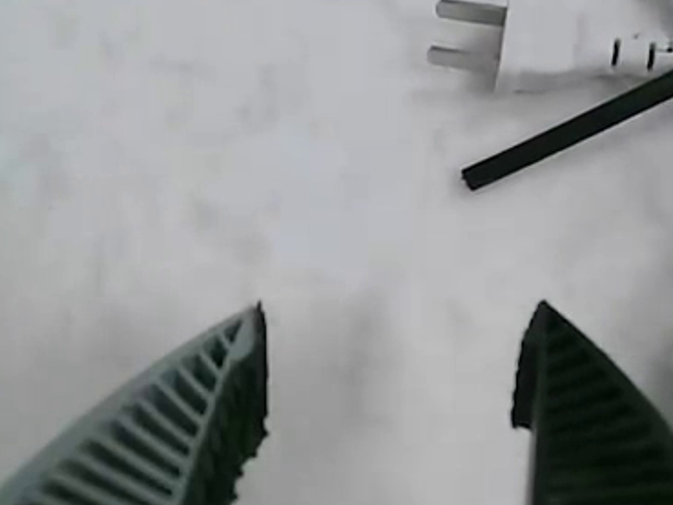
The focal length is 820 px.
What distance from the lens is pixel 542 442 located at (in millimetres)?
105

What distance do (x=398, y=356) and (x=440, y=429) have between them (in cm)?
1.7

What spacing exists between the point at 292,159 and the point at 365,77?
27 mm

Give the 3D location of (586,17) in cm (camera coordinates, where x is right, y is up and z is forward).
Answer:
(5.5, 5.2, 18.1)

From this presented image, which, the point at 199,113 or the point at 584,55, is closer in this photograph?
the point at 584,55

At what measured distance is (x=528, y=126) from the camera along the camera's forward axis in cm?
18.5

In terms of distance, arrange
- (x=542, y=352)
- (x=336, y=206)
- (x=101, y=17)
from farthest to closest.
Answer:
1. (x=101, y=17)
2. (x=336, y=206)
3. (x=542, y=352)

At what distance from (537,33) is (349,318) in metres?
0.075

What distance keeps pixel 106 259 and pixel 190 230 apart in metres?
0.021

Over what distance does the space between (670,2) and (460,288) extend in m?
0.084

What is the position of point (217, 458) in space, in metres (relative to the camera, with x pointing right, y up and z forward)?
(-0.014, -0.025, 0.103)

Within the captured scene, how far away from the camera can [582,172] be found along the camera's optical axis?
0.589ft

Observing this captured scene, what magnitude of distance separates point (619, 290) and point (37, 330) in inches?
5.02

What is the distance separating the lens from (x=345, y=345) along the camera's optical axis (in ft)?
0.579

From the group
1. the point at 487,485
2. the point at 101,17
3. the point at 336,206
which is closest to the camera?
the point at 487,485

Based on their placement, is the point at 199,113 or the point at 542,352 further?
the point at 199,113

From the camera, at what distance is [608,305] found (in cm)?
17.0

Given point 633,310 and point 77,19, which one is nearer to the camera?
point 633,310

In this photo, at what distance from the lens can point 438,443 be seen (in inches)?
6.59

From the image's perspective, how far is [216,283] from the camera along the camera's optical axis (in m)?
0.186

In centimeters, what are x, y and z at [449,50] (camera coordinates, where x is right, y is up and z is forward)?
(2.6, 4.7, 19.0)

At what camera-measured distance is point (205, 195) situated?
193 mm

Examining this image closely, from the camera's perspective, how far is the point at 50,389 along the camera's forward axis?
0.605 feet
